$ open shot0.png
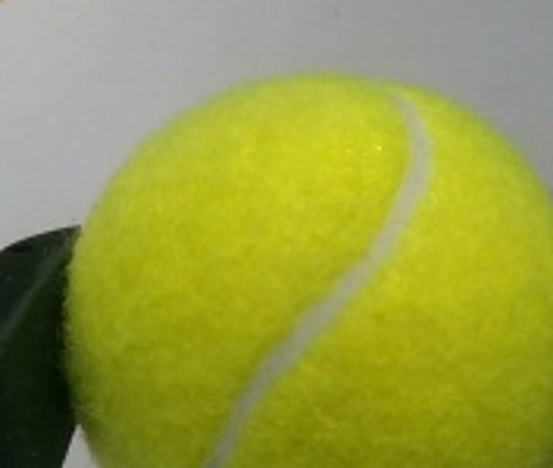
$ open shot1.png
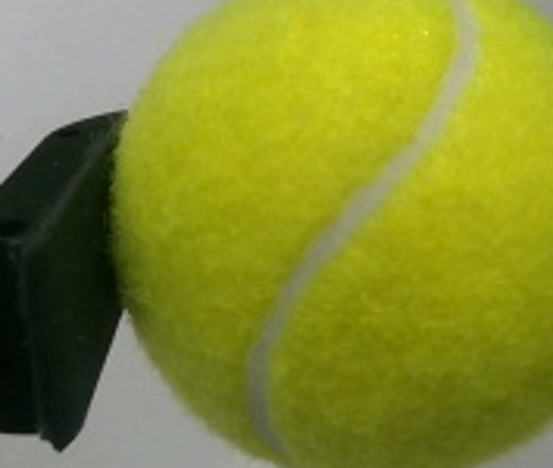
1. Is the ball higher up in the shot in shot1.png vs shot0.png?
yes
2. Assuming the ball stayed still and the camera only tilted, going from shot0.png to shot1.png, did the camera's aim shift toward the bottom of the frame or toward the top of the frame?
toward the bottom of the frame
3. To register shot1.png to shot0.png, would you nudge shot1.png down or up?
down
